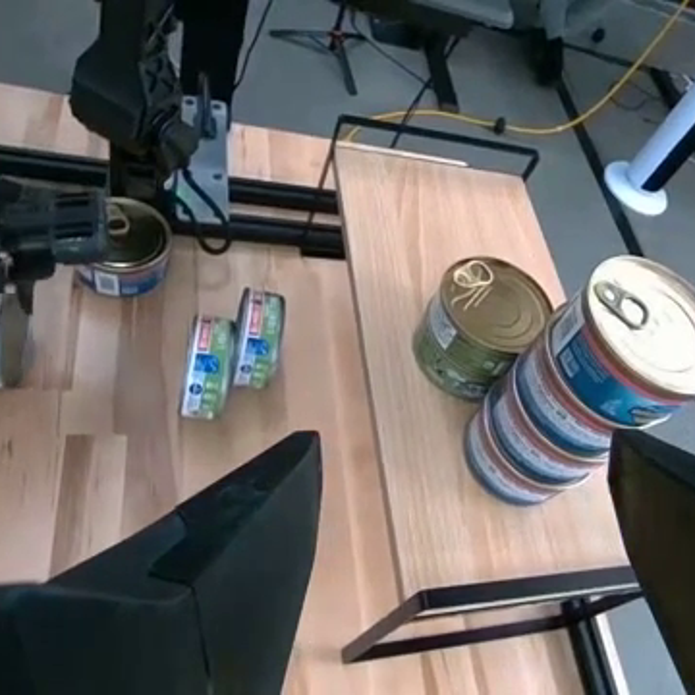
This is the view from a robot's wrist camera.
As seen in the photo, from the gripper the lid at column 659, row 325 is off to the right.
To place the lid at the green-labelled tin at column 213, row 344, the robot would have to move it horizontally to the left in the image.
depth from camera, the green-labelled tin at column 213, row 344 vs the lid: farther
